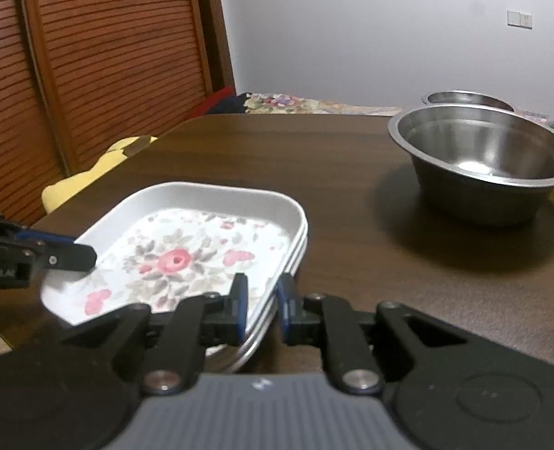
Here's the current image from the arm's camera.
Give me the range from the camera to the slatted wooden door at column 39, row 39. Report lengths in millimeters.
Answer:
About 585mm.
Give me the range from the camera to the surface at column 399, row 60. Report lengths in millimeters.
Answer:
About 1802mm.
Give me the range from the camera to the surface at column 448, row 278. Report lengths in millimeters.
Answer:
About 199mm.
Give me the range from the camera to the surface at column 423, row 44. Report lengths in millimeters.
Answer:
About 1683mm.
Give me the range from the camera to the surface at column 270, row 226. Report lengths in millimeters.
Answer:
About 202mm.
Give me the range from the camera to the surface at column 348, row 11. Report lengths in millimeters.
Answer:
About 1739mm.
